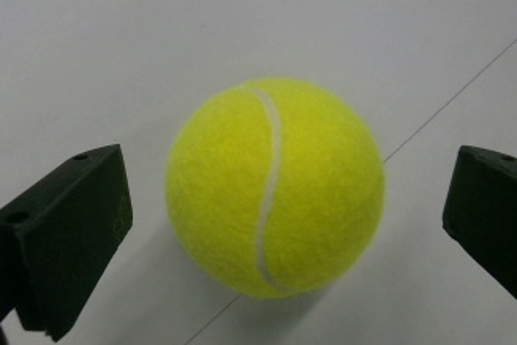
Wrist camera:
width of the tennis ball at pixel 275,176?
approx. 5.9 centimetres

